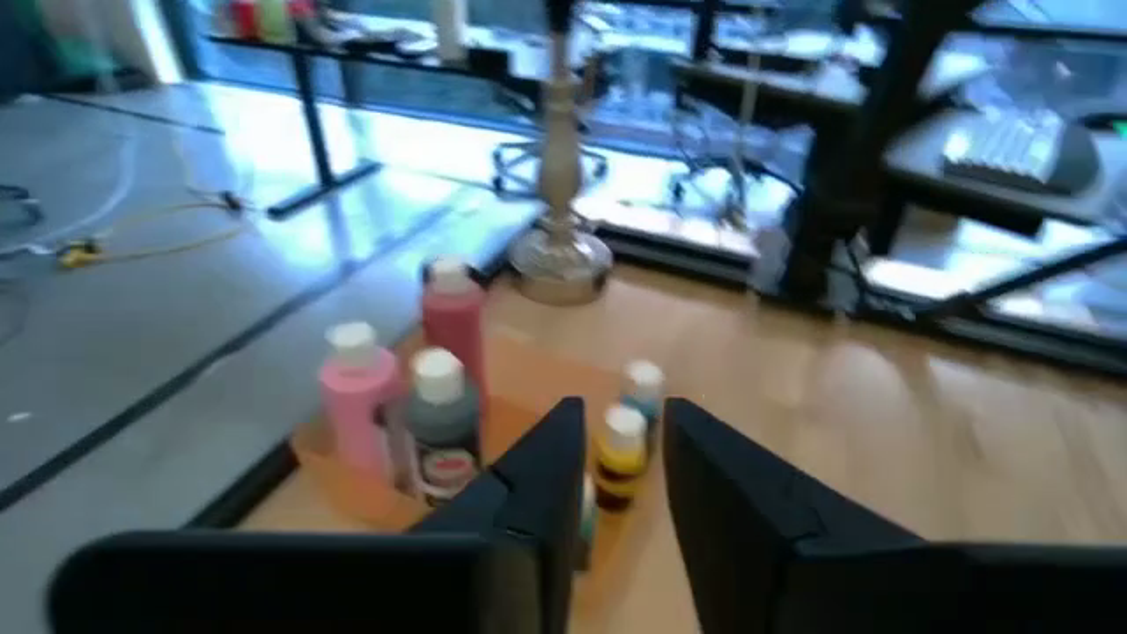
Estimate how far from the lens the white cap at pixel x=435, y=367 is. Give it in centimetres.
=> 34.1 centimetres
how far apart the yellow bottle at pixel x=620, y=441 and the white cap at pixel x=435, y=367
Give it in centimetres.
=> 14.0 centimetres
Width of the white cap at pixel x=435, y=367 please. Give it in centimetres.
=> 2.9 centimetres
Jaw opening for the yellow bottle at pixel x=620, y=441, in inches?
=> 1.3 inches
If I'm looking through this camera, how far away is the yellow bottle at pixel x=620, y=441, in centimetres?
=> 39.6 centimetres
